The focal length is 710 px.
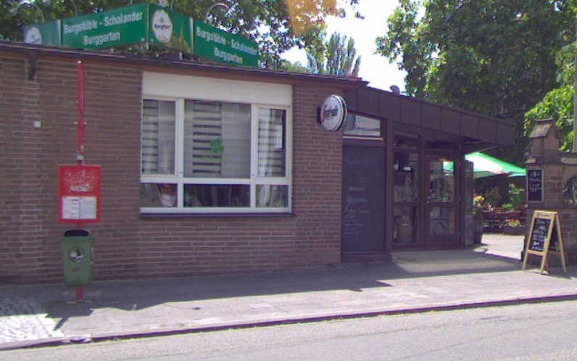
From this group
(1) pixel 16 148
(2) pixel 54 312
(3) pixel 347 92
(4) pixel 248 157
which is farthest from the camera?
(3) pixel 347 92

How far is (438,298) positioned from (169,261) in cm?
461

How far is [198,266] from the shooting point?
12.2 meters

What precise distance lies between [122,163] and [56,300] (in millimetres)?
2831

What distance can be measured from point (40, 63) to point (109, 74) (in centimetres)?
100

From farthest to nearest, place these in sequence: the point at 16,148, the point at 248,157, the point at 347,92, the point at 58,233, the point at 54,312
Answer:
the point at 347,92
the point at 248,157
the point at 16,148
the point at 58,233
the point at 54,312

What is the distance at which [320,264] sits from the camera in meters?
12.6

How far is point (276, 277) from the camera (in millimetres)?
11300

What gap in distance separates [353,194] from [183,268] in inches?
145

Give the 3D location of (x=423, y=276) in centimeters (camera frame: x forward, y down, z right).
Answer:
(1152, 151, 222)

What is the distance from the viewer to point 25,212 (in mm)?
11094

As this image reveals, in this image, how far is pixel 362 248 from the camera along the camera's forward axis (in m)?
13.8

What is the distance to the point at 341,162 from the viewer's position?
13.7m

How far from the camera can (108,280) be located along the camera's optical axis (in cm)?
1112

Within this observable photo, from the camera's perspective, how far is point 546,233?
520 inches

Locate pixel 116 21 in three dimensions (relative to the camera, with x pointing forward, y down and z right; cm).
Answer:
(1182, -244, -272)

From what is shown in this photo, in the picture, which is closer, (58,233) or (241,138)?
(58,233)

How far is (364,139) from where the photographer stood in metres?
13.9

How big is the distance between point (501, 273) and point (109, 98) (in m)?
7.10

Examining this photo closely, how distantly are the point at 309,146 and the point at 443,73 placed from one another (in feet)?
94.6

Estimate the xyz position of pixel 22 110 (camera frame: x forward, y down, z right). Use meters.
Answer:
(11.08, -0.99, -3.91)

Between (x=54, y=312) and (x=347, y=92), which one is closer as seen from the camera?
(x=54, y=312)

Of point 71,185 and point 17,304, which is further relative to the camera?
point 71,185
